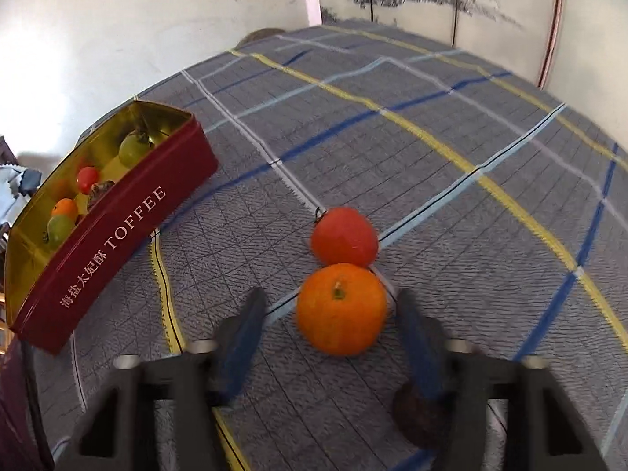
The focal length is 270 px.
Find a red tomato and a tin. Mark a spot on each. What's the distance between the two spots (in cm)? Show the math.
Red tomato: pixel (345, 236), depth ~ 12.8 cm
Tin: pixel (111, 233), depth ~ 14.2 cm
Offset across the image ~ 15.7 cm
Depth offset = 14.2 - 12.8 = 1.4 cm
Total distance = sqrt(offset across the image**2 + depth offset**2) = sqrt(15.7**2 + 1.4**2) = 15.8 cm
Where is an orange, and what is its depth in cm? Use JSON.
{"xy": [341, 307], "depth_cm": 10.0}
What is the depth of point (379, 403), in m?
0.101
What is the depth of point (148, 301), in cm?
13.9
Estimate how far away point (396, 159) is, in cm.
19.3
